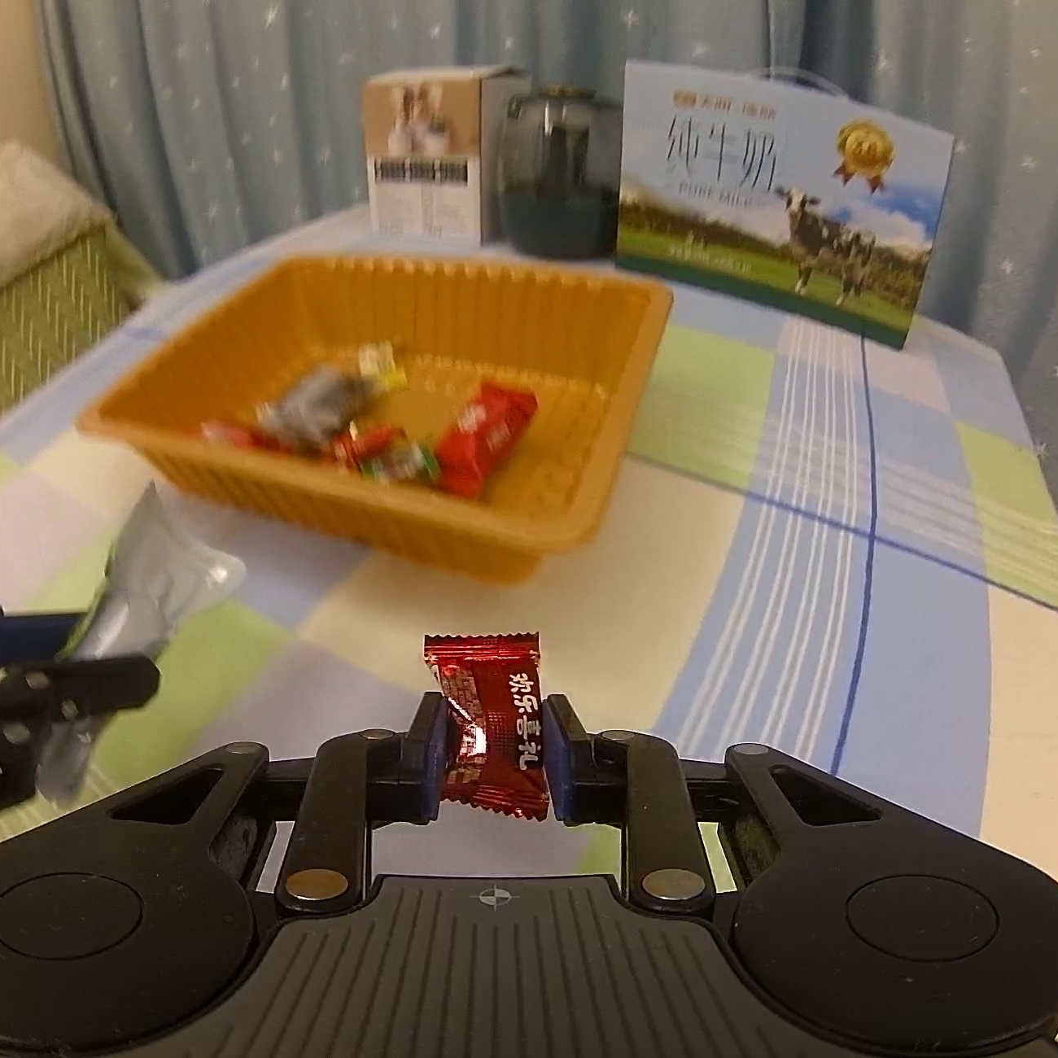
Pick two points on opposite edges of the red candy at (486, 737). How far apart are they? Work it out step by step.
True span ≈ 4.4 cm
Edges: (481, 636), (491, 811)
Span in pixels = √((491 - 481)² + (811 - 636)²) = 175 px
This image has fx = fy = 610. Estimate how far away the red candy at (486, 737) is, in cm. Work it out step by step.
Distance = focal length × true span / span in pixels = 610 × 4.4 / 175 = 15.3 cm
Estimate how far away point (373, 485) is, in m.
0.211
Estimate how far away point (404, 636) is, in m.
0.244
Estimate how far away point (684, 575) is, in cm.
26.0
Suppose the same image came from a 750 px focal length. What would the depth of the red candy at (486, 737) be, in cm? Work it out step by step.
Distance = focal length × true span / span in pixels = 750 × 4.4 / 175 = 18.9 cm
